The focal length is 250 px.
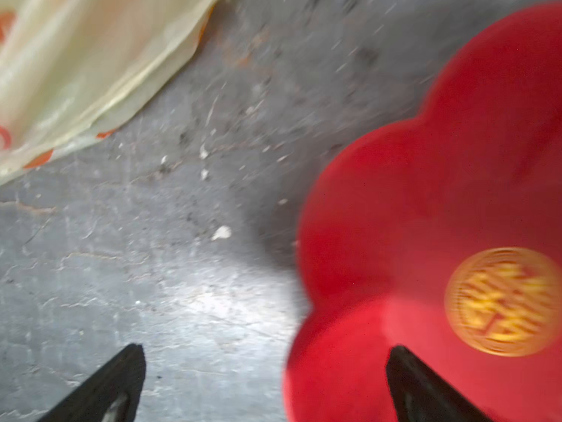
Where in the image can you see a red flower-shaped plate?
[468, 163]

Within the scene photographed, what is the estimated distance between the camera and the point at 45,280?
0.590 feet

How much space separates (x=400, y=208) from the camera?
0.456ft

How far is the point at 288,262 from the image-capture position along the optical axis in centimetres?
16.6

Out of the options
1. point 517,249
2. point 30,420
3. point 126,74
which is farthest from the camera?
point 30,420

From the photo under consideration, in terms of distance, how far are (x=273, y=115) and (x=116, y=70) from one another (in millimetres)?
89

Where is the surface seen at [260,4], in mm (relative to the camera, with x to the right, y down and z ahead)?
(-14, -123, 160)

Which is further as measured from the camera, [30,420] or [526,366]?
[30,420]

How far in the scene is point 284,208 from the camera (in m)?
0.165

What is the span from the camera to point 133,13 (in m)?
0.116

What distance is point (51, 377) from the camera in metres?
0.183

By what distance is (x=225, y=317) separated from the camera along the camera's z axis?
171 mm

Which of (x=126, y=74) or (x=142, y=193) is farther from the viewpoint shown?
(x=142, y=193)

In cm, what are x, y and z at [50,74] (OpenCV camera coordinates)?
(-10.4, -5.8, 10.8)

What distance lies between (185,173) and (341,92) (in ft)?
0.368

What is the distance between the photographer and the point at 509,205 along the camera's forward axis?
0.493 feet

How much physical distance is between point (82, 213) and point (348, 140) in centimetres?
19.1

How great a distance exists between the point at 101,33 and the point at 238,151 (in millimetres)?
86
